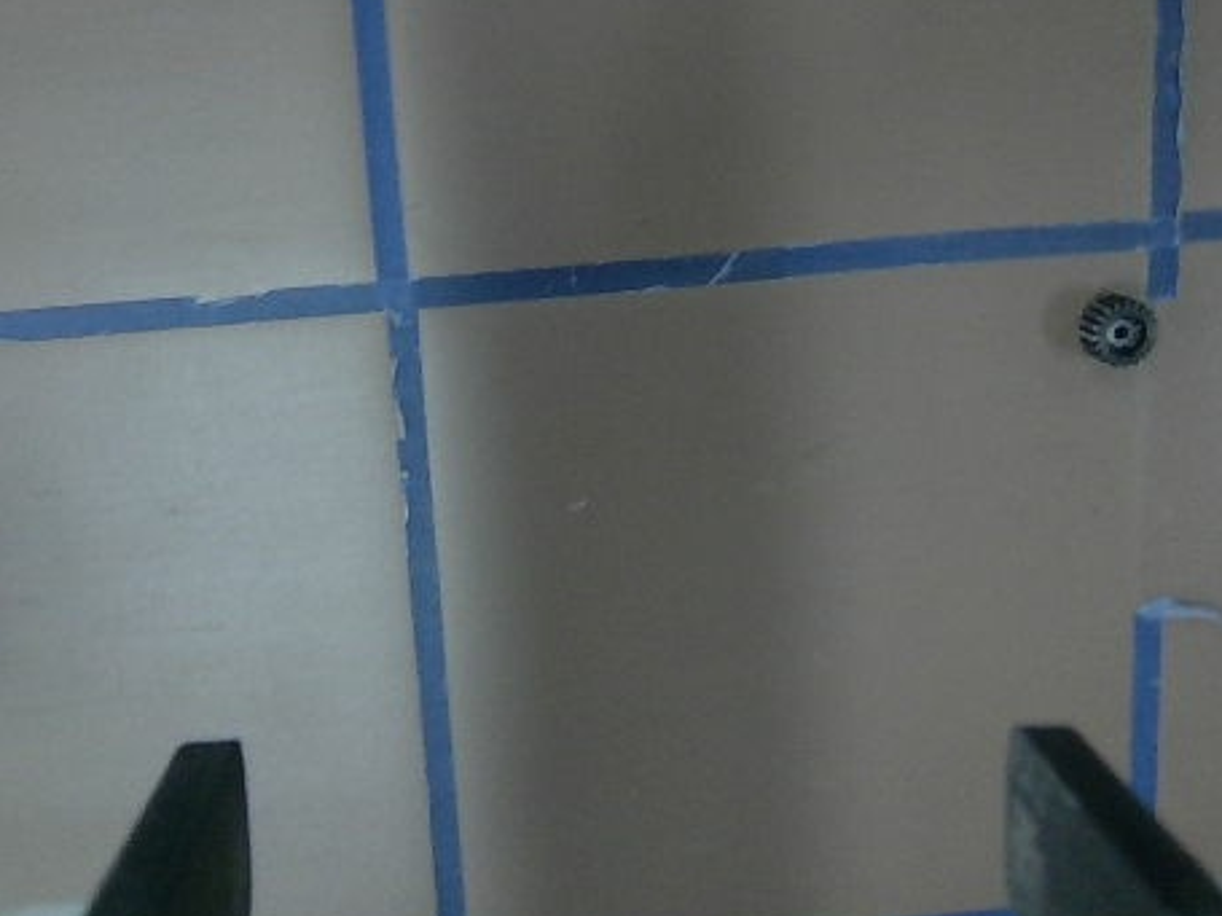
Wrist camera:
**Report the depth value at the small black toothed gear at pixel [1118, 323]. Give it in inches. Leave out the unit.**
15.3

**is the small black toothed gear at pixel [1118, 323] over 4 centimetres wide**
No.

